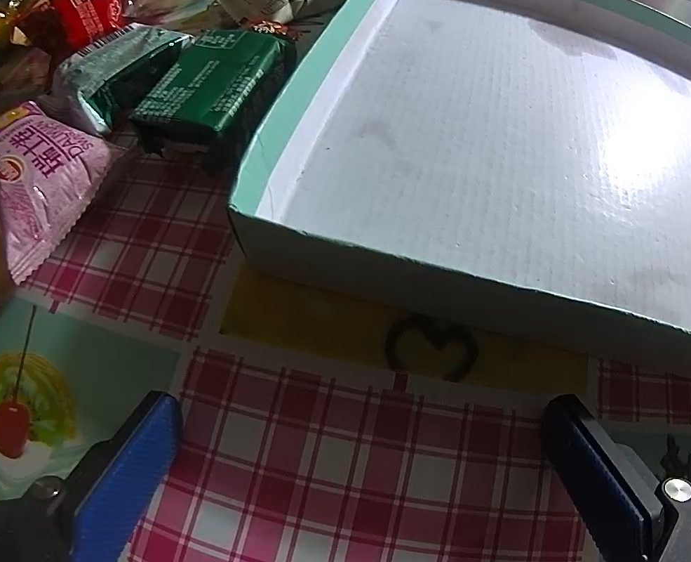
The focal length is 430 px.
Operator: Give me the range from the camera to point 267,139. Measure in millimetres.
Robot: 126 millimetres.
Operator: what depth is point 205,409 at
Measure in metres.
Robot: 0.115 metres.
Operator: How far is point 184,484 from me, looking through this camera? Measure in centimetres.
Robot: 10.4 centimetres.
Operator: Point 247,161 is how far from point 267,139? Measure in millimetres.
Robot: 15 millimetres.
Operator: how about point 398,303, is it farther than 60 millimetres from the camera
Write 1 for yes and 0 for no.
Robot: 1
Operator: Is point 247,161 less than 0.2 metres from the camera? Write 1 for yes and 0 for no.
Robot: 1
